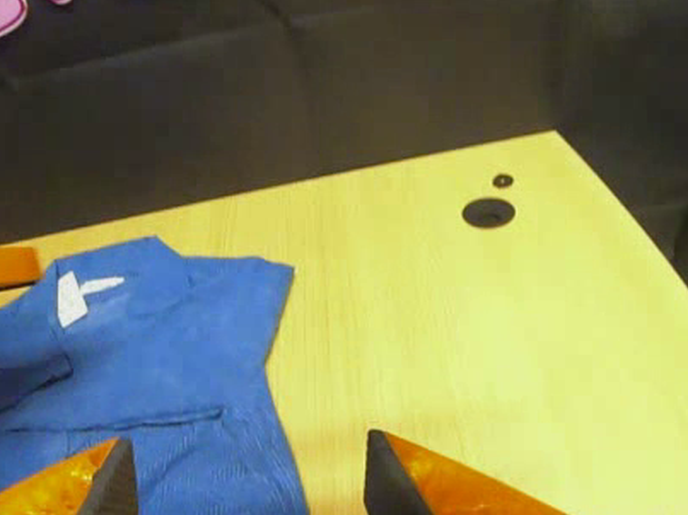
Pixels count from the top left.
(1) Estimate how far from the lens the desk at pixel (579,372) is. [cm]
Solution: 39cm
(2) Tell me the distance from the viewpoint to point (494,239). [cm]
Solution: 54cm
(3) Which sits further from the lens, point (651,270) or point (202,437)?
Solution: point (651,270)
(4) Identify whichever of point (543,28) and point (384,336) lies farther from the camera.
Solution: point (543,28)
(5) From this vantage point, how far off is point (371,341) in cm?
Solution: 46cm
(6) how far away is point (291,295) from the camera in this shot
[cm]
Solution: 53cm
